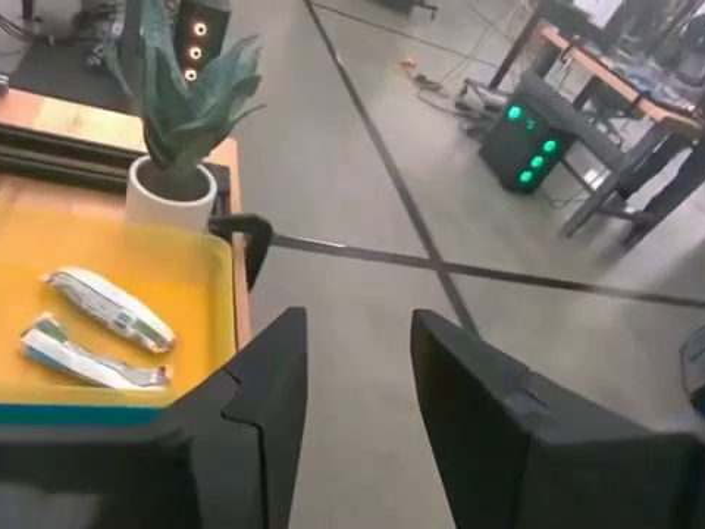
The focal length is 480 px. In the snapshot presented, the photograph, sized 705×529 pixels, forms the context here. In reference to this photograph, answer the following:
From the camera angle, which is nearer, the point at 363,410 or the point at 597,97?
the point at 363,410

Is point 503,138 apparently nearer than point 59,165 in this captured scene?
No

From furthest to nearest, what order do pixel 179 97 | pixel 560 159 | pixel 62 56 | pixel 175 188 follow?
pixel 560 159, pixel 62 56, pixel 175 188, pixel 179 97

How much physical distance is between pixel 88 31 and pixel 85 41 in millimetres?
114

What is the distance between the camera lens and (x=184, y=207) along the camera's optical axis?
1.599ft

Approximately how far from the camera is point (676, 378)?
2429 mm

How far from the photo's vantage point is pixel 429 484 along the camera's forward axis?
145.9 centimetres

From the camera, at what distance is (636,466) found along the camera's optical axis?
0.044 meters

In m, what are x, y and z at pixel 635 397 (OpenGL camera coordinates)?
(1.241, -0.586, -2.194)

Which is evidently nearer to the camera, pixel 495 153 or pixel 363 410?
pixel 363 410

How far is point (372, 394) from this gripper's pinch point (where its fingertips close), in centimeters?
156.0

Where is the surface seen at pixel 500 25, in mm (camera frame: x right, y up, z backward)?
(1579, 2575, -5222)

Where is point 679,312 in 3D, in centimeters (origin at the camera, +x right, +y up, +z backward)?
(192.5, -28.2, -296.1)

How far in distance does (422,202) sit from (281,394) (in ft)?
8.803

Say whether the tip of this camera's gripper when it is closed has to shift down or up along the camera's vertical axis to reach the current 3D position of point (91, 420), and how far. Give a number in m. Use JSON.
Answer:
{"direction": "down", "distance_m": 0.093}

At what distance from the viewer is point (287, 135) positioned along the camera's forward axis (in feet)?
8.671

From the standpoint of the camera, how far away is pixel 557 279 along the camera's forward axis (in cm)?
266.5

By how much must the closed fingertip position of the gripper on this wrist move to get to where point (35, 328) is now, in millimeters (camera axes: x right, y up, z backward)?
(-271, -37, -272)

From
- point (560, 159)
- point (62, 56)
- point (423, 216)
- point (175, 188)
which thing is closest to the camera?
point (175, 188)

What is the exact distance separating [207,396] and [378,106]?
359.2 centimetres

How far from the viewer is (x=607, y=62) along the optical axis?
307.6 cm

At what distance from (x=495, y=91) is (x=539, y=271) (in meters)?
2.182

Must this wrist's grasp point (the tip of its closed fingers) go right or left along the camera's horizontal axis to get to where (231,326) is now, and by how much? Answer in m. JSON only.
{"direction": "left", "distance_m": 0.110}

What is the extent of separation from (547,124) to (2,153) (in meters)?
3.122

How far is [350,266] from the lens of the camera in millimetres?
2048

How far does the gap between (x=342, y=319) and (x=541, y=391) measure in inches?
68.77

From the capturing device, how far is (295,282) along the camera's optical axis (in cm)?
185.0
